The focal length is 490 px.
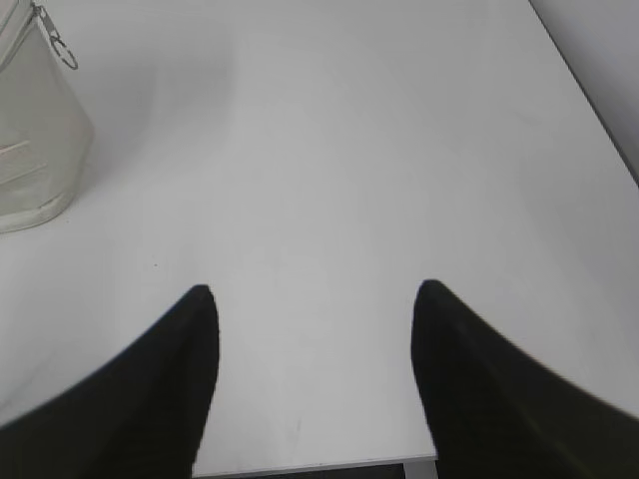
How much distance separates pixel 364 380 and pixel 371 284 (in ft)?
0.221

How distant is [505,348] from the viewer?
0.087 metres

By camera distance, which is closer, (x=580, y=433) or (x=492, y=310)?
(x=580, y=433)

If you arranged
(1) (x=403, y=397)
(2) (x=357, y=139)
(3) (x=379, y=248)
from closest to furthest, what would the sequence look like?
(1) (x=403, y=397), (3) (x=379, y=248), (2) (x=357, y=139)

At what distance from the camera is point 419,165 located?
0.407 m

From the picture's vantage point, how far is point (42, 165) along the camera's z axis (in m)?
0.357

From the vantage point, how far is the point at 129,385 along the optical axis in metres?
0.077

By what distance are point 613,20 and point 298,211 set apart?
34.4cm

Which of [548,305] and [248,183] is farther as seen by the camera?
[248,183]

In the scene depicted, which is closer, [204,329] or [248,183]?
[204,329]

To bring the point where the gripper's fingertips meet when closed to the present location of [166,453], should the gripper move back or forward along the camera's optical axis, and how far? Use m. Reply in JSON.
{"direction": "back", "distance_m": 0.037}

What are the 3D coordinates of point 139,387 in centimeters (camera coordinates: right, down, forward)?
(-2.8, 2.6, 7.6)

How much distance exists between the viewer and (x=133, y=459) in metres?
0.069

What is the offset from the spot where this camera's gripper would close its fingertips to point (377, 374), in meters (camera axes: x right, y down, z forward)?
(0.035, 0.068, 0.179)

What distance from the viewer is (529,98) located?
17.71 inches

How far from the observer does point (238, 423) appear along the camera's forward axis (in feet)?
0.944

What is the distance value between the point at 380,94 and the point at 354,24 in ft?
0.413

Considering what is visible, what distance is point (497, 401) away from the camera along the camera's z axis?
0.072m

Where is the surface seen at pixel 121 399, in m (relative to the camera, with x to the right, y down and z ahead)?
(-0.030, 0.026, 0.073)

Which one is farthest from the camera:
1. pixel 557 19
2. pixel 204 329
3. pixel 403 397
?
pixel 557 19

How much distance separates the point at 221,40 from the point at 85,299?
32.5 cm

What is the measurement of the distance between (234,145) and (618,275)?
314mm

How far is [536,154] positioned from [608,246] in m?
0.097

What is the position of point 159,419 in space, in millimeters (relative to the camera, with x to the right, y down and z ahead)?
(-26, 32, 80)

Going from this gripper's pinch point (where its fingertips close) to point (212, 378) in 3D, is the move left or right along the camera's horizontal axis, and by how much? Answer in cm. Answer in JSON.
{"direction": "left", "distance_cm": 2.4}

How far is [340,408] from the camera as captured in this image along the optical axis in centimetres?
28.9

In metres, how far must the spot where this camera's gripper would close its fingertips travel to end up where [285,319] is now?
0.211
